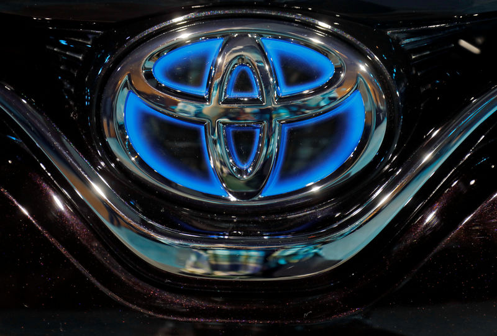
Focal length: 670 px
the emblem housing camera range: 356 millimeters
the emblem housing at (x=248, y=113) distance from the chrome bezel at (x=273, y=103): 14 millimeters
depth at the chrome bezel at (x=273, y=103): 354 millimeters
